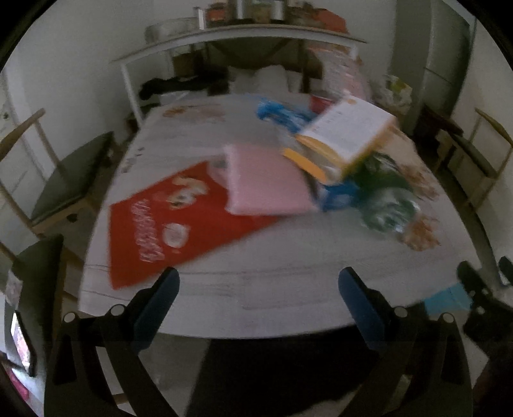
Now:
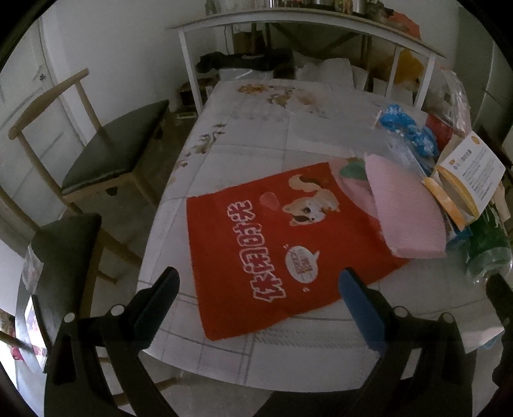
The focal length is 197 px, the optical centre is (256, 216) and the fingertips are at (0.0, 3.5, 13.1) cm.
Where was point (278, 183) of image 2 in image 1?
[167, 183]
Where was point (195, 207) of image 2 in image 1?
[114, 210]
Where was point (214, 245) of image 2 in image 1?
[122, 231]
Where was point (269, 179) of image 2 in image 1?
[162, 181]
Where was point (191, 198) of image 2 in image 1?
[112, 205]
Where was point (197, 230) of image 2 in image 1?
[114, 225]
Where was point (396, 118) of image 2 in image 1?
[266, 108]
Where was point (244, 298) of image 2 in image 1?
[137, 262]
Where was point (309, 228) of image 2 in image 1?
[182, 209]
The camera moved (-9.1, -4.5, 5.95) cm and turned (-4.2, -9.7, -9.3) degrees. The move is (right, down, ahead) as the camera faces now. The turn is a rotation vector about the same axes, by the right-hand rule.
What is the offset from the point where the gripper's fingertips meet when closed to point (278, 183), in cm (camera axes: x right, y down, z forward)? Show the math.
Match in image 1: (167, 183)
Lens distortion: too large to triangulate
Depth by eye ≈ 19.7 cm
Right of the camera = (x − centre x) × depth ÷ focal length = (278 − 256) × 19.7 ÷ 197 = 2.2 cm
Down from the camera = (y − centre y) × depth ÷ focal length = (183 − 216) × 19.7 ÷ 197 = -3.3 cm
From the fingertips = (right, down, depth) − fingertips = (2.2, -3.3, 19.7) − (0.0, 3.5, 13.1) = (2.2, -6.8, 6.6) cm
Is that point where the fingertips would close? no
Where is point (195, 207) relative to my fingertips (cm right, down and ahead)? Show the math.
Match in image 1: (114, 210)
Lens distortion: too large to triangulate
Depth by eye ≈ 18.9 cm
Right of the camera ≈ -6.1 cm
Down from the camera ≈ -0.8 cm
From the fingertips = (right, down, depth) − fingertips = (-6.1, -0.8, 18.9) − (0.0, 3.5, 13.1) = (-6.1, -4.3, 5.8) cm
Is that point where the fingertips would close? no
